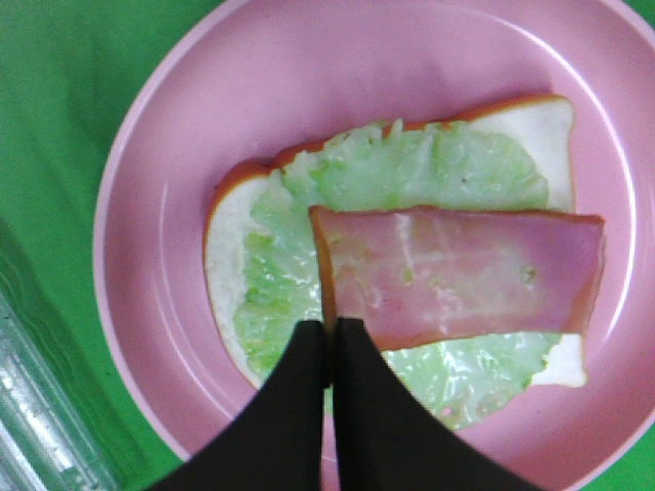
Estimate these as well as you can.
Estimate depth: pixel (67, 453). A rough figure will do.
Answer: 205 millimetres
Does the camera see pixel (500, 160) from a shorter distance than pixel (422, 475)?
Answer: no
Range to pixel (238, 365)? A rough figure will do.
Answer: 179 millimetres
